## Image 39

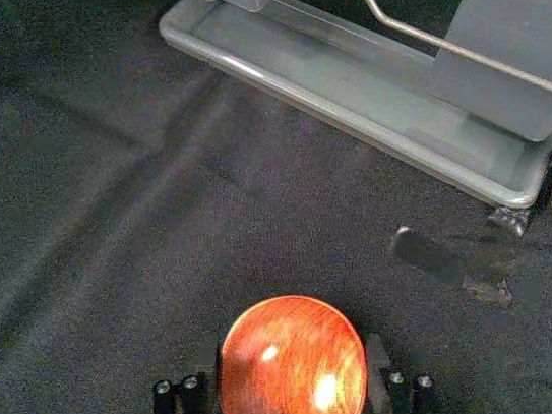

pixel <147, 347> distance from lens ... 19.5 cm.
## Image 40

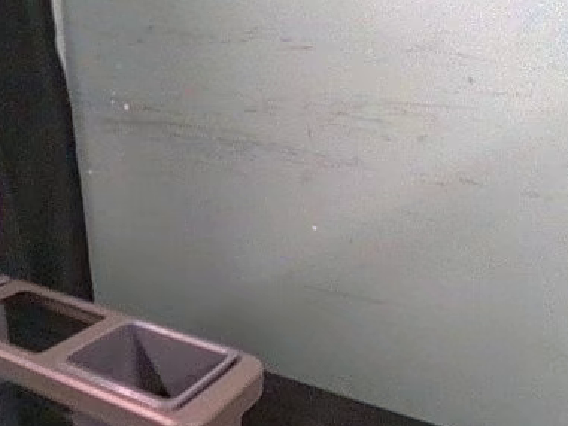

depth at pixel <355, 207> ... 77.3 cm.
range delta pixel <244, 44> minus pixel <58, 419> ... 32.6 cm.
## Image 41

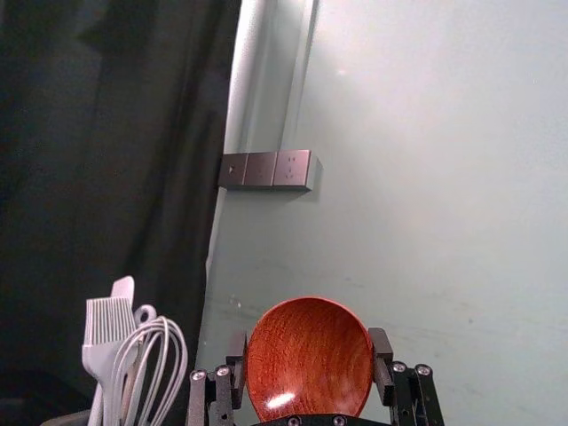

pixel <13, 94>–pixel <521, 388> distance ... 102.0 cm.
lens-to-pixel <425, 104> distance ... 71.1 cm.
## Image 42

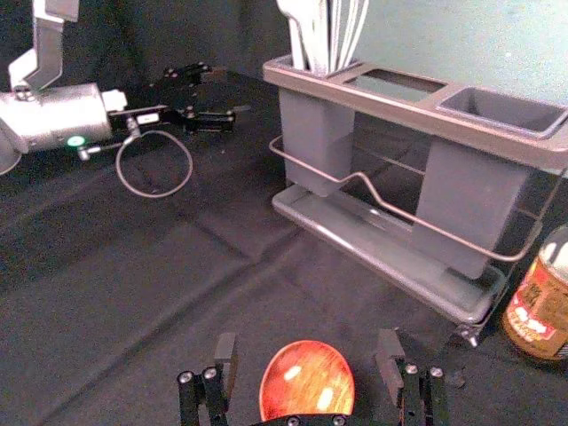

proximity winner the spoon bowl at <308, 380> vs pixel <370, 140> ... The spoon bowl at <308, 380>.
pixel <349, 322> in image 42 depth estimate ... 29.7 cm.
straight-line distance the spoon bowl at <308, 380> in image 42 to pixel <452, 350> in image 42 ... 11.7 cm.
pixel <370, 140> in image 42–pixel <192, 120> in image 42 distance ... 26.1 cm.
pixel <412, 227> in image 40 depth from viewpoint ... 74.7 cm.
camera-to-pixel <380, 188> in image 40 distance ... 75.1 cm.
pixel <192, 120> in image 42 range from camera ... 38.1 cm.
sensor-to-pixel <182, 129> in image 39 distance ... 23.7 cm.
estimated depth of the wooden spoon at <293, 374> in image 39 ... 17.6 cm.
